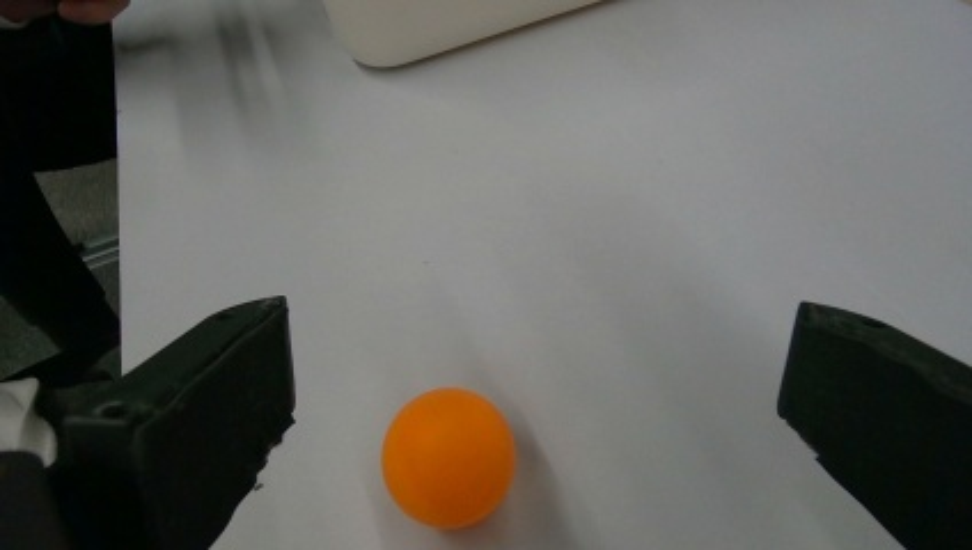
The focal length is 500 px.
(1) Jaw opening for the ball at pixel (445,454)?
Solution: 3.9 centimeters
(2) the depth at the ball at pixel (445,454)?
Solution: 13.7 centimeters
